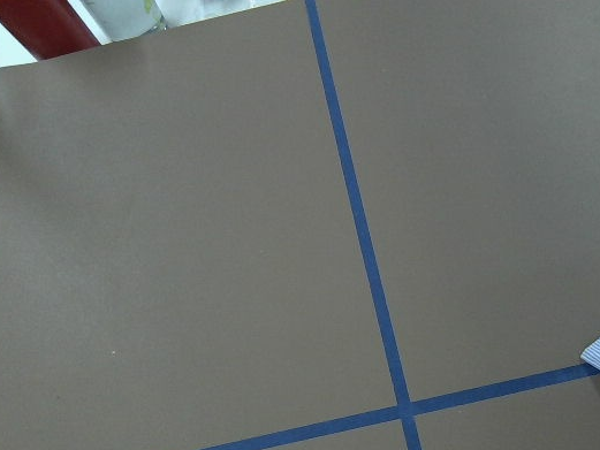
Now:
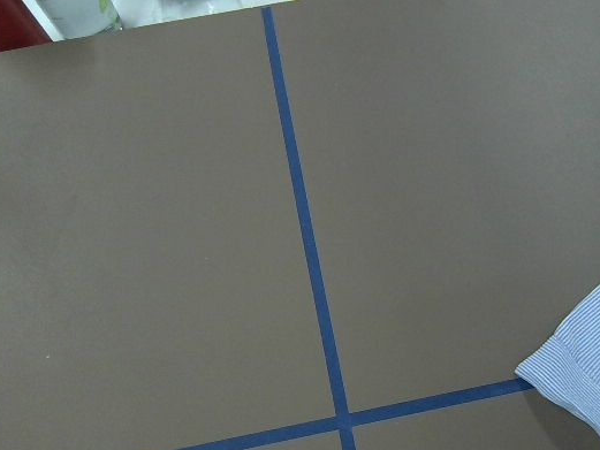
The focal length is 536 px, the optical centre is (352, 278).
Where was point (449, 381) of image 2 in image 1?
[512, 368]
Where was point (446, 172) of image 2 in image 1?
[500, 153]
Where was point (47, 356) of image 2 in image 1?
[113, 352]
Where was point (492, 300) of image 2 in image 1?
[554, 284]
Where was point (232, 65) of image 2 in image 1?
[277, 57]
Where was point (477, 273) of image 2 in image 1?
[537, 256]
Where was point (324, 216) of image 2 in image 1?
[376, 205]
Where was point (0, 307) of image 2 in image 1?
[66, 306]
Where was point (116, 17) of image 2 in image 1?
[160, 17]
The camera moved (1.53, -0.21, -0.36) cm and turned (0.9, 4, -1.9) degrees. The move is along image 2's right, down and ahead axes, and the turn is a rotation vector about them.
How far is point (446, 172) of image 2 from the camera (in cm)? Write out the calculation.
Same point in image 1: (500, 153)
Lens distortion: small
With the camera's turn undone = (500, 153) rotated by (-0.9, -4, 1.9) degrees = (464, 168)
Disparity in x = 464 − 446 = 18 px
Pixels from centre = 464 − 352 = 112 px
Depth = (focal length × move right − pixels from centre × move ahead) / disparity = (536 × 1.53 − 112 × (-0.36)) / 18 = (820.08 − (-40.32)) / 18 = 860.4 / 18 = 47.8 cm
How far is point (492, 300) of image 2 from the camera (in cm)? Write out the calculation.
Same point in image 1: (554, 284)
Lens distortion: small
With the camera's turn undone = (554, 284) rotated by (-0.9, -4, 1.9) degrees = (512, 298)
Disparity in x = 512 − 492 = 20 px
Pixels from centre = 512 − 352 = 160 px
Depth = (focal length × move right − pixels from centre × move ahead) / disparity = (536 × 1.53 − 160 × (-0.36)) / 20 = (820.08 − (-57.6)) / 20 = 877.68 / 20 = 43.9 cm
